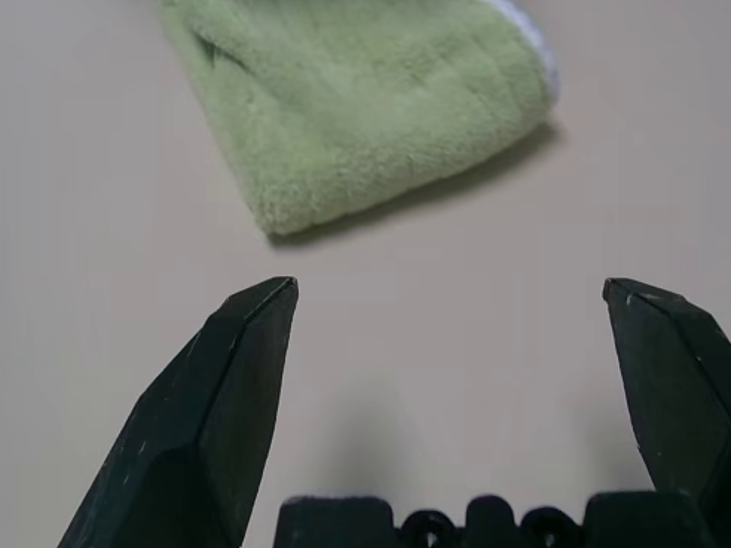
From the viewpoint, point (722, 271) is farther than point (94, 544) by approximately 164 millimetres.
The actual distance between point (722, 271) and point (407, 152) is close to 141 millimetres.
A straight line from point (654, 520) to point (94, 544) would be 62 millimetres long.
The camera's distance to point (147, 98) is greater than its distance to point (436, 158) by 52 millimetres.
